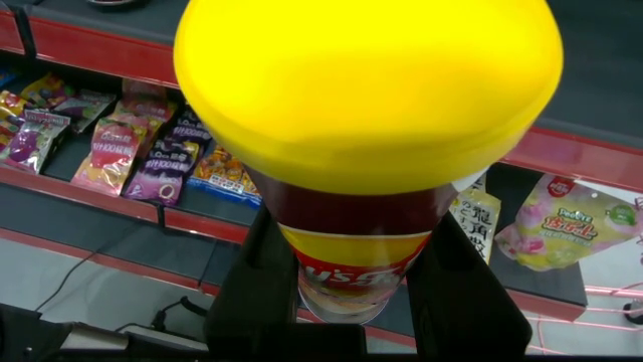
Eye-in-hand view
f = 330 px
Is the camera more than 40 cm away from the point at (83, 105)? yes
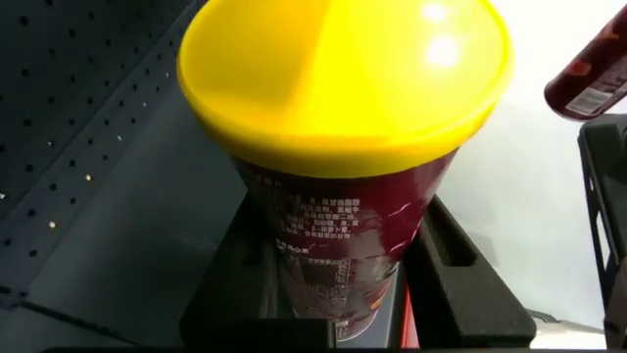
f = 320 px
Is the camera more than 2.4 cm away from the yellow lid at (342, 68)? yes
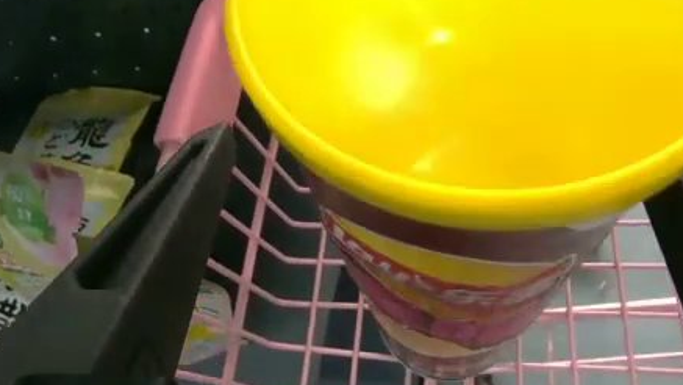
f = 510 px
Is the camera more than 20 cm away from the point at (152, 298)? no
